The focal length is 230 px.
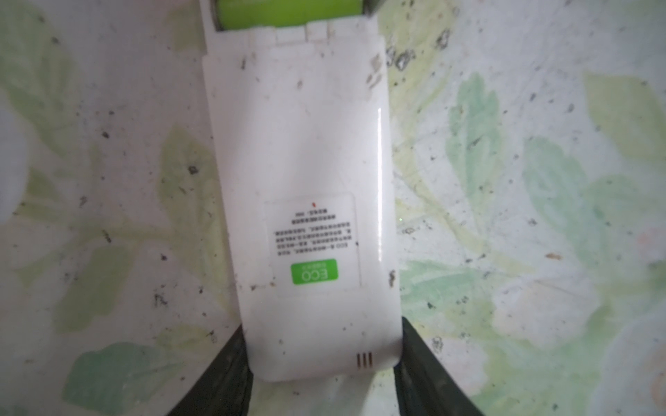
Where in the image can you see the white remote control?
(306, 172)

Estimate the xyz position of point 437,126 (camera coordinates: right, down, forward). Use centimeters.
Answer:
(4.2, -2.6, 8.6)

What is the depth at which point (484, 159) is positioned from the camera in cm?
8.8

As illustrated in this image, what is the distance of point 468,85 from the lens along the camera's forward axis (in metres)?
0.084

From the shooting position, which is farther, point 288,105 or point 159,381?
point 159,381

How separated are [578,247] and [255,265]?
125mm

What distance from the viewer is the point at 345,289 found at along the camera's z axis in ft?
0.256

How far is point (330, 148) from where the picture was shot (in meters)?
0.073

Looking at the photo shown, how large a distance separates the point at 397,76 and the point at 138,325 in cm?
13.6

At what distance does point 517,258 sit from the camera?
0.093m

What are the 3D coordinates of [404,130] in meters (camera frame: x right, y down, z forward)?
(0.030, -0.024, 0.086)

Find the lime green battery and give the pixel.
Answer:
(288, 12)

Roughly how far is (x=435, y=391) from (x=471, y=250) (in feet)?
0.164

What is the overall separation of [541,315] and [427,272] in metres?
0.052

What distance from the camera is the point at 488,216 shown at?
91 millimetres

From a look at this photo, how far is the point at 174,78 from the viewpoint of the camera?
8.3 centimetres

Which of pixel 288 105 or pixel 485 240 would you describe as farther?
pixel 485 240

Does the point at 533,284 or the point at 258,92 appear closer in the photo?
the point at 258,92

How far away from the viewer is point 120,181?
8.8 centimetres
